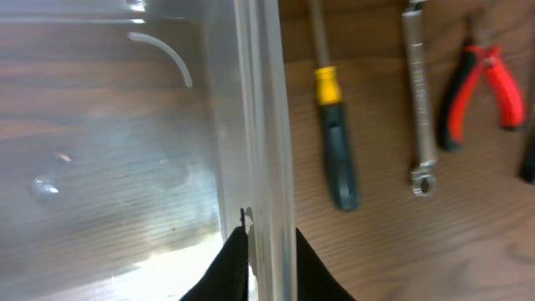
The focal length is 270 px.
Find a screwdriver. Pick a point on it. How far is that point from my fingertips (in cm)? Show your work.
Where the fingertips would meet: at (264, 249), depth ≈ 9.5 cm
Screwdriver: at (340, 175), depth ≈ 18.1 cm
Forward = object depth - fingertip depth = 18.1 - 9.5 = 8.6 cm
Right of the fingertips ≈ 5.1 cm
Down from the fingertips ≈ -1.8 cm
Straight-line distance = √(forward² + right² + down²) = √(8.6² + 5.1² + (-1.8)²) = 10.2 cm
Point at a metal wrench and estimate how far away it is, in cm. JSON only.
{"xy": [424, 180], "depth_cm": 21.9}
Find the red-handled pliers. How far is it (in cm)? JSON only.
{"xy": [481, 58], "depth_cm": 20.9}
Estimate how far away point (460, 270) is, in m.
0.26
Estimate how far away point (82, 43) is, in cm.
14.4
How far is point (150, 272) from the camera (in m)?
0.18
